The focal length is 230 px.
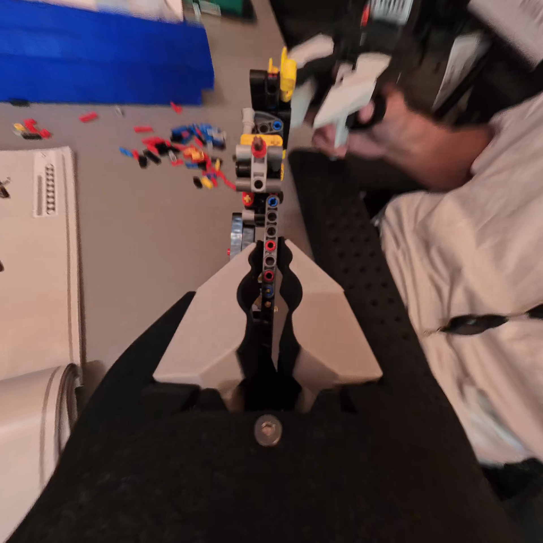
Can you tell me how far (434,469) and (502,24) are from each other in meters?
0.709

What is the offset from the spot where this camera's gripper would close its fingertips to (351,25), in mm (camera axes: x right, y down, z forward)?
(78, -227, 70)

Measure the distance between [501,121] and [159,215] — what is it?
46.8 cm

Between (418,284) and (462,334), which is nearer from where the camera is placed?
(462,334)

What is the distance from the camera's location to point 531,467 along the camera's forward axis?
27.4 cm

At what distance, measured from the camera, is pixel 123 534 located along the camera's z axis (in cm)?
3.7

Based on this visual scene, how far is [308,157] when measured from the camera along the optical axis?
1.173 feet

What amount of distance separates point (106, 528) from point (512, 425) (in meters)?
0.345

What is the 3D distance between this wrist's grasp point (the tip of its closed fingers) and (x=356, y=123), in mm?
178

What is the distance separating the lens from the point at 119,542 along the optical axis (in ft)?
0.119

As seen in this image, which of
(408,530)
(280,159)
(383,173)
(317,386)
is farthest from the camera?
(383,173)

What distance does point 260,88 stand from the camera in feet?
0.401

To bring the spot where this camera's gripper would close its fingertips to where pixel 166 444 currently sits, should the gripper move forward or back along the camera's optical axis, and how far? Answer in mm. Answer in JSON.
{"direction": "back", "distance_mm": 105}

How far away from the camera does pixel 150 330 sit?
78mm

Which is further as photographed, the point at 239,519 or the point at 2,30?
the point at 2,30

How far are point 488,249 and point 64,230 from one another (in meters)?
0.443

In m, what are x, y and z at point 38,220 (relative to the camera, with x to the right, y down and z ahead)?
(-0.236, -0.052, 0.231)

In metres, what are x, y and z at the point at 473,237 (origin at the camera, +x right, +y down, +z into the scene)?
(0.229, -0.038, 0.258)

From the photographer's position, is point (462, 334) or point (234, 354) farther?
point (462, 334)

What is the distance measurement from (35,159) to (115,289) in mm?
190

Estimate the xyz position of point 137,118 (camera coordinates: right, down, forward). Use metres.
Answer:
(-0.194, -0.222, 0.330)

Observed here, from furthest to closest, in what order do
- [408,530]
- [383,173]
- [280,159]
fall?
1. [383,173]
2. [280,159]
3. [408,530]

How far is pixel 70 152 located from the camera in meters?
0.271

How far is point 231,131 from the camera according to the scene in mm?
368

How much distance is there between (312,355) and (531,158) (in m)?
0.350

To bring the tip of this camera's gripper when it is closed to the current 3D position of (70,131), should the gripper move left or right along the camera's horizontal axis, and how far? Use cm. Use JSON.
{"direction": "left", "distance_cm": 25.7}

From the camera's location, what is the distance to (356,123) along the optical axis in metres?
0.230
